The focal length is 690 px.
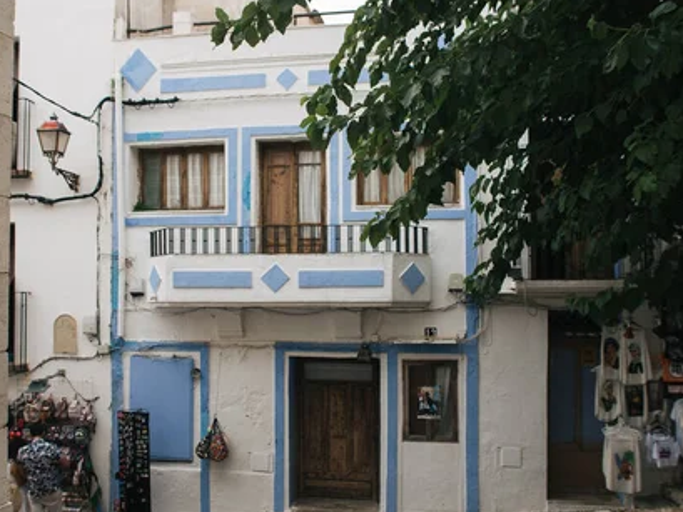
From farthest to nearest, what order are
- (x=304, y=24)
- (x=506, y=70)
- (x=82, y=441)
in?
(x=304, y=24), (x=82, y=441), (x=506, y=70)

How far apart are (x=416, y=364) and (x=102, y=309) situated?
425 cm

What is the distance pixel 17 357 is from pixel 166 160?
11.2 ft

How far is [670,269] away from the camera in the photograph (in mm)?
4752

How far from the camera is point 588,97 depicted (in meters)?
4.72

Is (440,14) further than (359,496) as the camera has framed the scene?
No

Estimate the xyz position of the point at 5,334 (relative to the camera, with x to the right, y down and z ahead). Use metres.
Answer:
(-1.33, 0.31, 2.63)

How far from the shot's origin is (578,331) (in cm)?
883

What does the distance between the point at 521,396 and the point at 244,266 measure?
12.2ft

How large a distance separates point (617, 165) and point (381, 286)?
12.7 feet

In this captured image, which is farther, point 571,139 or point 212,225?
point 212,225

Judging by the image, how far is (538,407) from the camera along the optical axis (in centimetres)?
850

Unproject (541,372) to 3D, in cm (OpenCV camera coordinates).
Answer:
(241, 142, 851)

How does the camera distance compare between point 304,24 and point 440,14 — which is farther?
point 304,24

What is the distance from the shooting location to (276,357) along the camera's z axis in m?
8.89

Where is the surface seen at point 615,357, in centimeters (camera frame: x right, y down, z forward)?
(312, 117, 812)

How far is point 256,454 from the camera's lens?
8.88 m

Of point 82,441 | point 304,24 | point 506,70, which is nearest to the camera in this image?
point 506,70

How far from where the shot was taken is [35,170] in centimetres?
933

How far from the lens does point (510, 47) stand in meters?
4.29

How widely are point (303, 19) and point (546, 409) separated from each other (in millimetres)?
6726

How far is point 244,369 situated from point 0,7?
266 inches

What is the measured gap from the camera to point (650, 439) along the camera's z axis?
7613 mm
